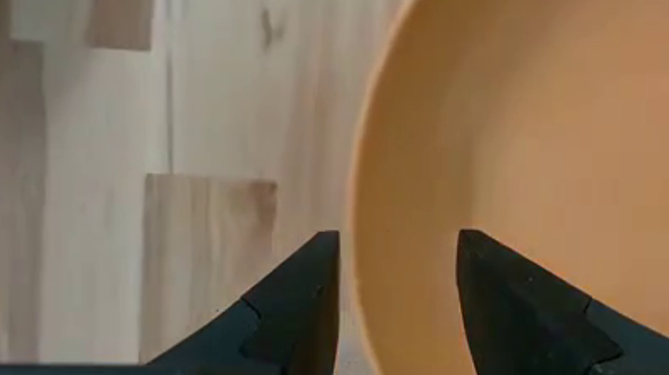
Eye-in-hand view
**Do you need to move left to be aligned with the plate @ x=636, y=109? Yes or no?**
No.

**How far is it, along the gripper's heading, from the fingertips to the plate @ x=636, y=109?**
9.3 cm.

